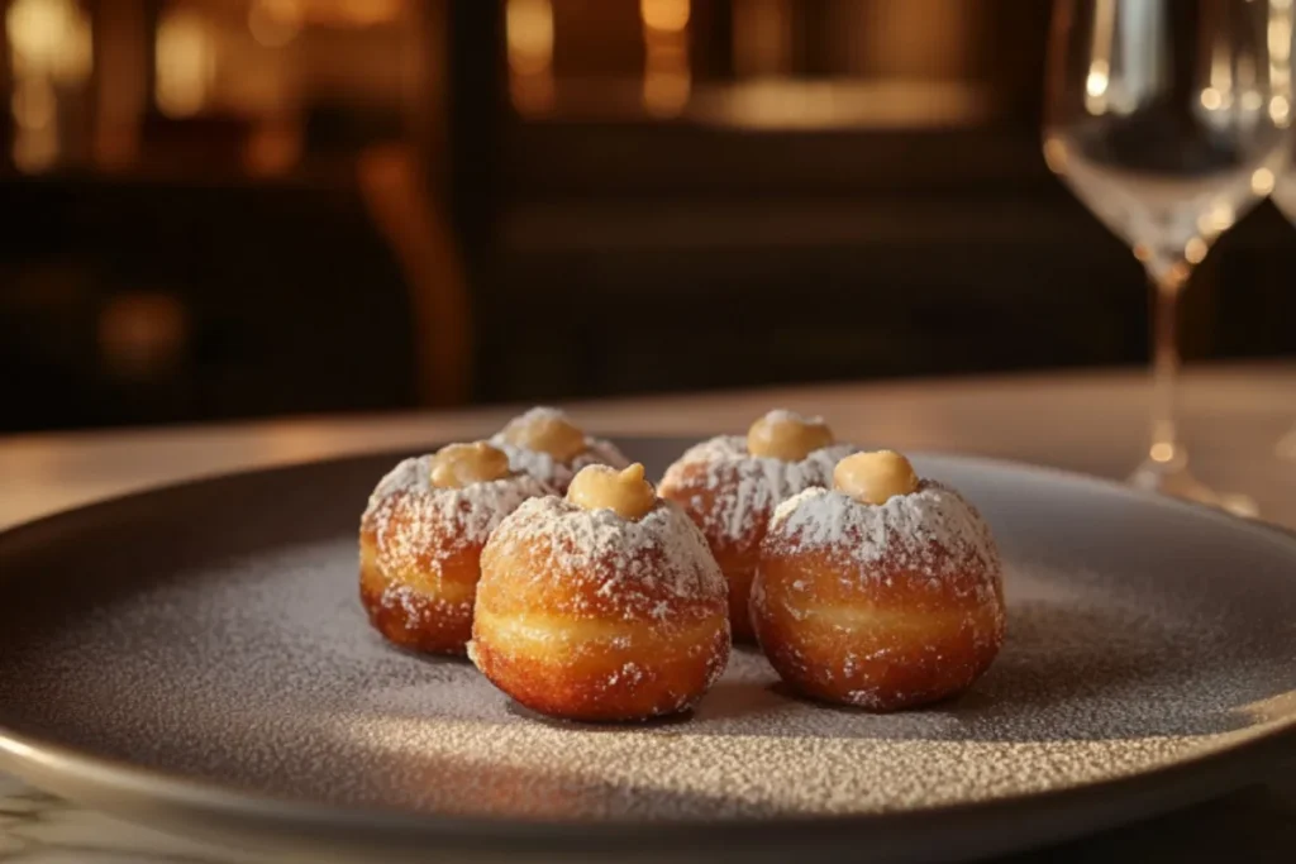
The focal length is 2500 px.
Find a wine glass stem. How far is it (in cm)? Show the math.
Position in the image: (1167, 368)
Opposite edges: (1167, 267), (1167, 472)
Apparent size = 472 − 267 = 205 px
True size ≈ 7.7 cm
Distance from the camera = focal length × true size ÷ apparent size = 2500 × 7.7 ÷ 205 = 93.9 cm
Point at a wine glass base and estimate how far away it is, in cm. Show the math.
Position in the image: (1190, 488)
Opposite edges: (1135, 471), (1258, 511)
Apparent size = √((1258 − 1135)² + (511 − 471)²) = 129 px
True size ≈ 4.7 cm
Distance from the camera = focal length × true size ÷ apparent size = 2500 × 4.7 ÷ 129 = 91.1 cm
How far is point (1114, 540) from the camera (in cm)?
75.6
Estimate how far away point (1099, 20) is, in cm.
90.0
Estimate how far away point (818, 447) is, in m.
0.731
